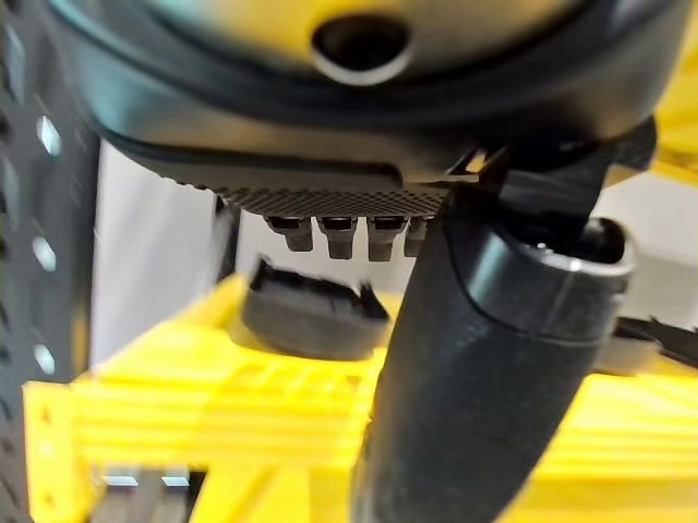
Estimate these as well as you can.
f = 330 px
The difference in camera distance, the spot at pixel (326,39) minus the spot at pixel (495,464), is -2.8 cm.
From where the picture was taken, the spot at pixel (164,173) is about 6.4 cm away.
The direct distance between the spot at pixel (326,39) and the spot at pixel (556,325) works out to 5.6 cm.
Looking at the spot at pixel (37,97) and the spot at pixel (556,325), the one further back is the spot at pixel (37,97).
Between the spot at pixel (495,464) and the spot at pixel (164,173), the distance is 9.0 cm.
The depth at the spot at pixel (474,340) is 6.2 cm.
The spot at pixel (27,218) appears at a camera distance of 18.9 cm.
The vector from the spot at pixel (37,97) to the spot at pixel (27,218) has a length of 6.8 cm.
